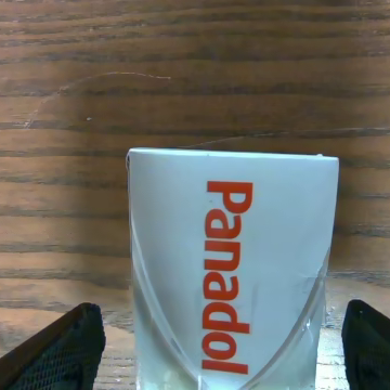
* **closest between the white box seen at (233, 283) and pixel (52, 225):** The white box seen at (233, 283)
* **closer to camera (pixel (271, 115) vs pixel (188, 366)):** Pixel (188, 366)
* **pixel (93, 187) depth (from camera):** 12.0 centimeters
